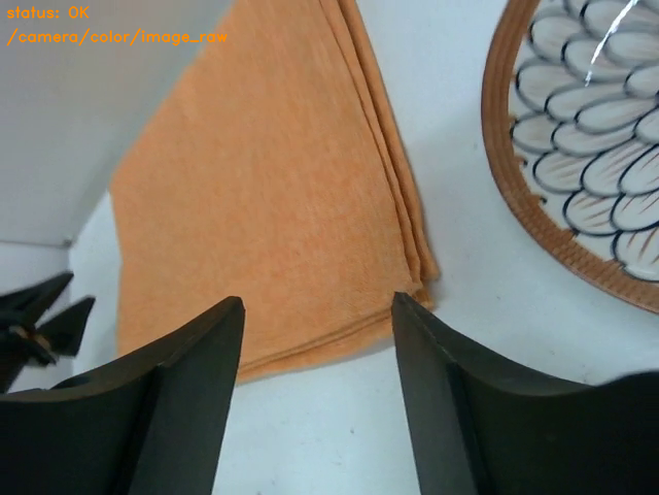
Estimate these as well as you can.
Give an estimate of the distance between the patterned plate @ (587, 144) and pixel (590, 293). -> I get 2.8 inches.
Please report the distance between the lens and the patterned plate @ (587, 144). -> 7.4 inches.
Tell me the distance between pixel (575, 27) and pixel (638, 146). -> The distance is about 2.7 inches.
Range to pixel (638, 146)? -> That's 7.1 inches.
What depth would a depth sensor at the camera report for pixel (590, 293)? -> 7.6 inches, roughly.
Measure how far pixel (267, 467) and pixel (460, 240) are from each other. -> Looks like 9.8 inches.
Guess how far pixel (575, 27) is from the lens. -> Approximately 7.8 inches.
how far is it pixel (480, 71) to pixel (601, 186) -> About 4.1 inches.
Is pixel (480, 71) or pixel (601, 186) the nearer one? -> Pixel (601, 186), it seems.
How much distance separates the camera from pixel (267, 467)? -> Estimated at 13.4 inches.
